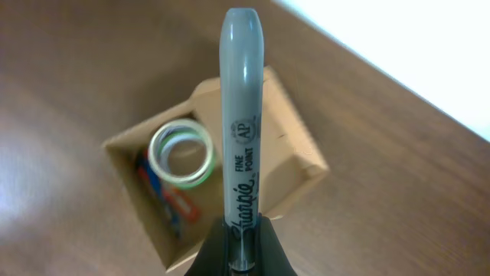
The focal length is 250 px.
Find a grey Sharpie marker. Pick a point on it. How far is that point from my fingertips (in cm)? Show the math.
Where the fingertips would meet: at (242, 228), depth ~ 9.5 cm
Grey Sharpie marker: at (242, 37), depth ~ 6.0 cm
Forward = object depth - fingertip depth = 6.0 - 9.5 = -3.5 cm
Right of the fingertips ~ 0.0 cm
Down from the fingertips ~ -5.9 cm
Straight-line distance = sqrt(forward**2 + right**2 + down**2) = sqrt((-3.5)**2 + 0.0**2 + (-5.9)**2) = 6.9 cm
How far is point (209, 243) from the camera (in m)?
0.070
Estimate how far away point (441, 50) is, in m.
0.392
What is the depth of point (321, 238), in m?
0.434
